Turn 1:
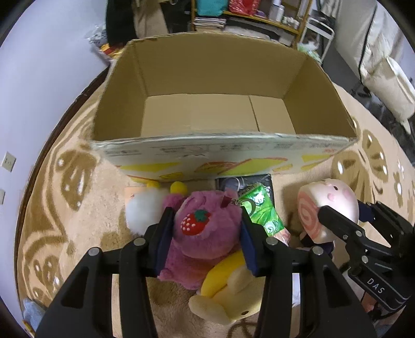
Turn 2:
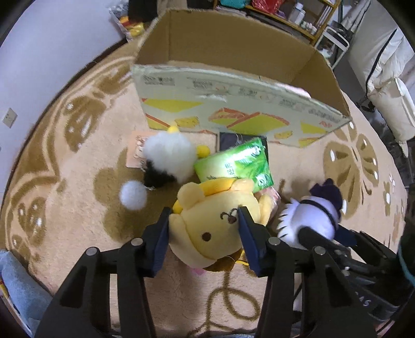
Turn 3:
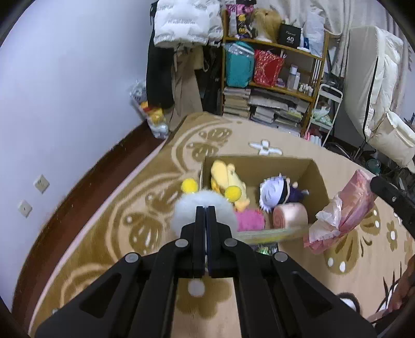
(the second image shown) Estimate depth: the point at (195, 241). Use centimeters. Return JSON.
{"value_cm": 10.2}
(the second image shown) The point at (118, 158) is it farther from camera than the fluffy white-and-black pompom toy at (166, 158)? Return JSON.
{"value": true}
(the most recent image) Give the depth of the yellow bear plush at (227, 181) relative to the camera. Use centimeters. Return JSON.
{"value_cm": 27.9}
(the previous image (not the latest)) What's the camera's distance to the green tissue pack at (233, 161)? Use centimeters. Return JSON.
{"value_cm": 15.6}
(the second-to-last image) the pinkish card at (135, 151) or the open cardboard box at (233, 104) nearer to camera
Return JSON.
{"value": "open cardboard box"}
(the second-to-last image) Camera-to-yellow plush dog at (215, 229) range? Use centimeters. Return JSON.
{"value_cm": 10.5}
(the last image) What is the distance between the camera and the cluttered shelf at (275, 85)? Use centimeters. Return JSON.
{"value_cm": 95.8}
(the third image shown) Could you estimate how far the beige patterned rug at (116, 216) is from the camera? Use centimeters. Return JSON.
{"value_cm": 33.5}
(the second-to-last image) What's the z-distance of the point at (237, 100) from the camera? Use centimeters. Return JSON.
{"value_cm": 13.4}
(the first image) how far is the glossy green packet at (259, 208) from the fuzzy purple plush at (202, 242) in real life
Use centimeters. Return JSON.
{"value_cm": 7.2}
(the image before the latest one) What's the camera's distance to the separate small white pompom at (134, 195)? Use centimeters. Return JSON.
{"value_cm": 16.6}
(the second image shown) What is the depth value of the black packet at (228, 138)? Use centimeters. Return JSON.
{"value_cm": 19.4}
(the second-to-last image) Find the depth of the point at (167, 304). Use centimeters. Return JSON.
{"value_cm": 13.3}
